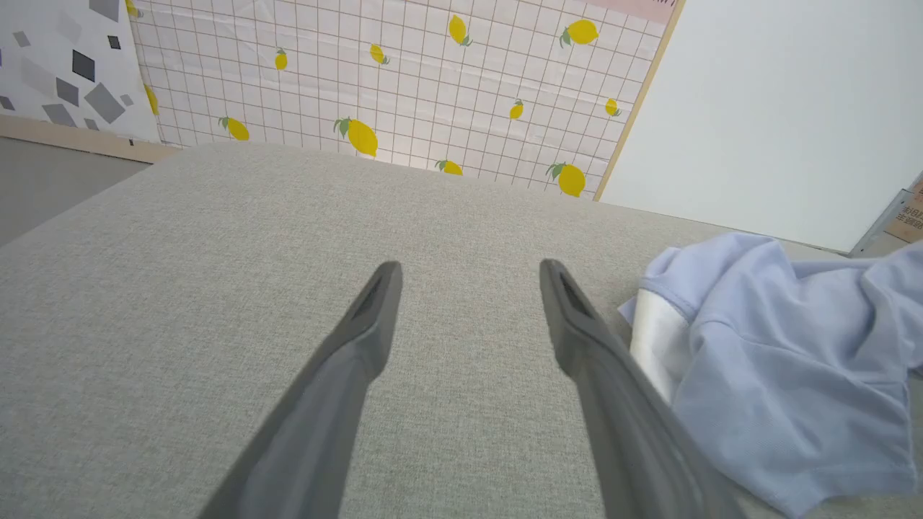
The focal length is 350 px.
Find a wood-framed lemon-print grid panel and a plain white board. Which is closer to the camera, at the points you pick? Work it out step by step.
Wood-framed lemon-print grid panel: pixel (376, 79), depth ≈ 85.9 cm
Plain white board: pixel (778, 109), depth ≈ 97.7 cm
Depths: 85.9 < 97.7
Closer to the camera: wood-framed lemon-print grid panel
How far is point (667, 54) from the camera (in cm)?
91.9
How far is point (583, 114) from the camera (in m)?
0.888
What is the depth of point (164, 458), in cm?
15.4
